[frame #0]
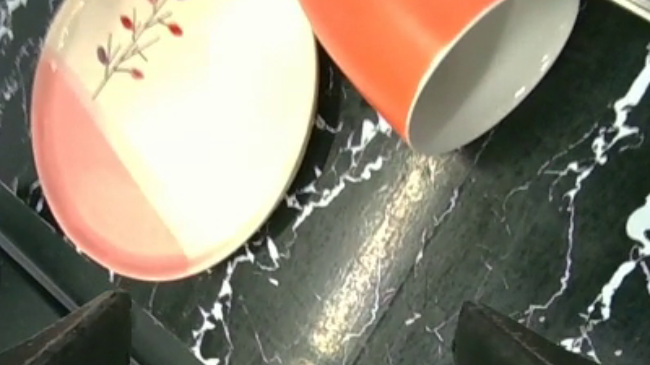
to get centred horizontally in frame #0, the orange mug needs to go left.
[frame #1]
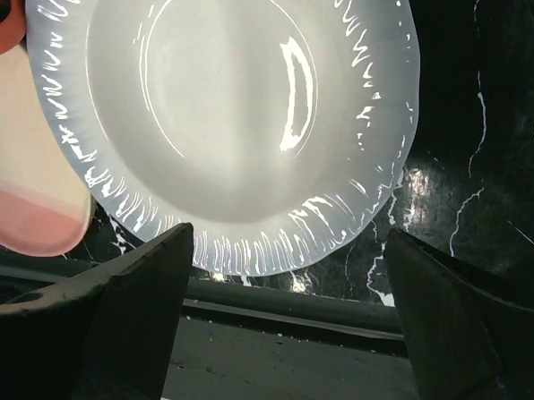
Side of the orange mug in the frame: left.
